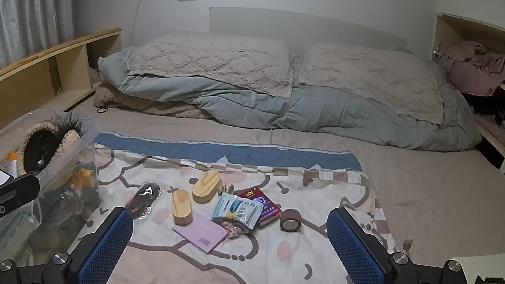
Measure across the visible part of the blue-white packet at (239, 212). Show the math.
Real size ≈ 9.3 cm
Endpoints: (214, 206), (258, 218)
Apparent size = sqrt((258 - 214)^2 + (218 - 206)^2) = 46 px
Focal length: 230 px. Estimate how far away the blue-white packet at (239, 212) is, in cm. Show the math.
Depth = focal length * real size / apparent size = 230 * 9.3 / 46 = 46.5 cm
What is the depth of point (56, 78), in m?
0.967
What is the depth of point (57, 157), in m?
0.303
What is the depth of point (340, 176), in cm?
52.3
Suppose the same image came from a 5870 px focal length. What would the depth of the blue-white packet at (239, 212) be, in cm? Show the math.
Depth = focal length * real size / apparent size = 5870 * 9.3 / 46 = 1186.8 cm
